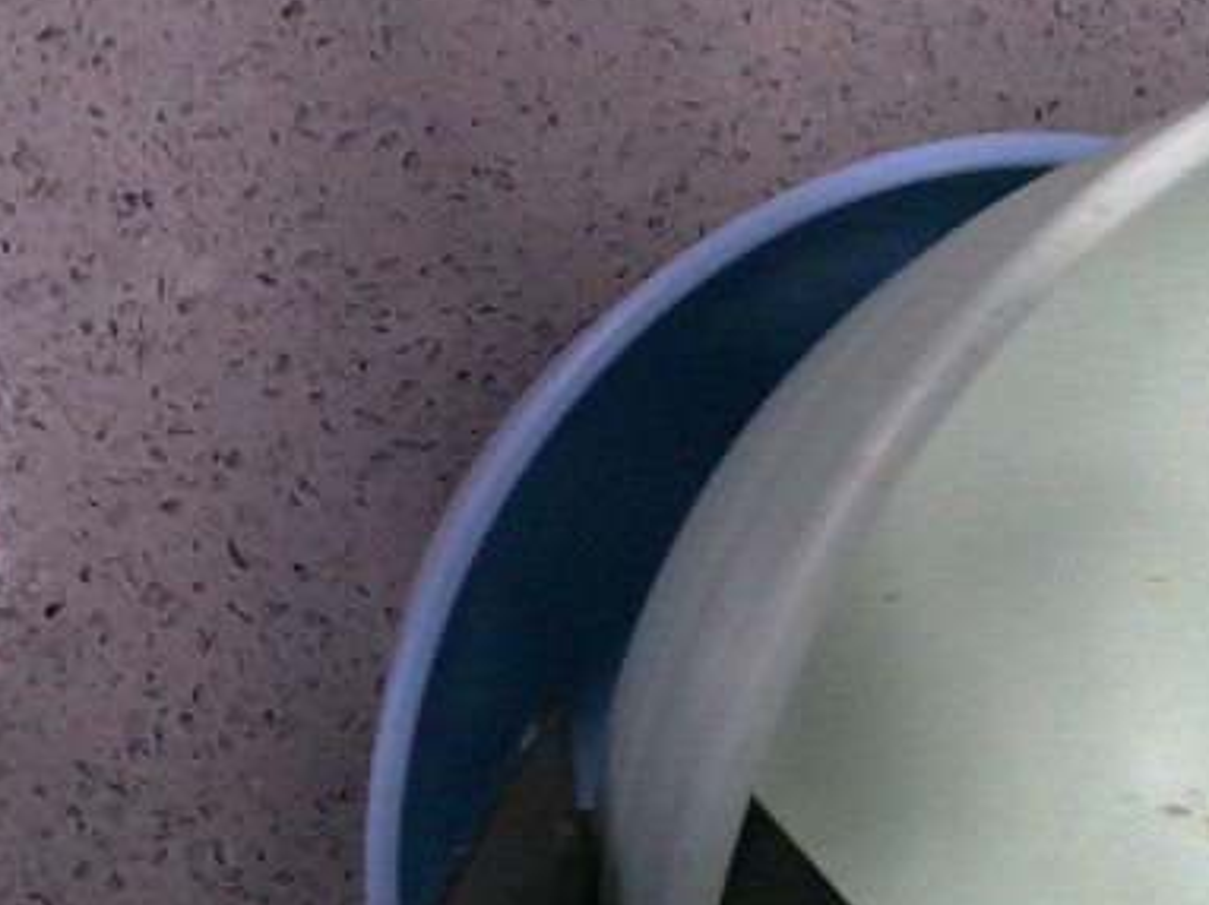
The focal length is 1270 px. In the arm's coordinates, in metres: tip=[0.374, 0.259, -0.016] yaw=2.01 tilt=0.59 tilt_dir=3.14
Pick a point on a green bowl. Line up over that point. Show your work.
Green bowl: pixel (1137, 624)
Spot straight below the gripper: (390, 617)
Offset right in the picture ≈ 0.073 m
Offset up in the picture ≈ 0.004 m
Picture right, in the arm's axes = (cos(yaw), sin(yaw)) = (cos(2.01), sin(2.01)) = (-0.425, 0.905)
Picture up, in the arm's axes = (-sin(yaw), cos(yaw)) = (-0.905, -0.425)
Move = offset right × picture right + offset up × picture up = 0.073 × (-0.425, 0.905) + 0.004 × (-0.905, -0.425) = (-0.035, 0.064) m
Target = tip + move = (0.374, 0.259) + (-0.035, 0.064) = (0.339, 0.323) m
Length of the move = √((-0.035)² + 0.064²) = 0.073 m
Lined up before the move (within 0.02 m)? 0.073 ≥ 0.02, so no
